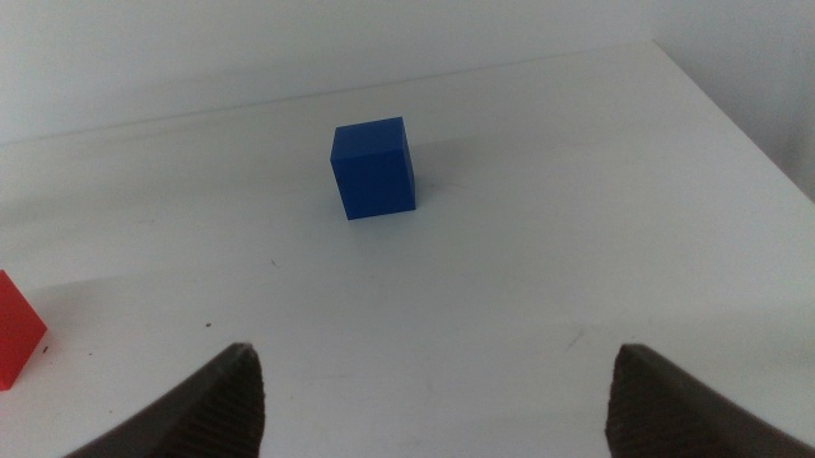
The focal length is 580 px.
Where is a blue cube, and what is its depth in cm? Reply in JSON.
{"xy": [376, 168], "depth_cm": 39.8}
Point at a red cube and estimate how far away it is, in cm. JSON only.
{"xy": [15, 332], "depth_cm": 34.9}
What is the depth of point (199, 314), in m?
0.366
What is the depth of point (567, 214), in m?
0.384
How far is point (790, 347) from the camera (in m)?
0.268
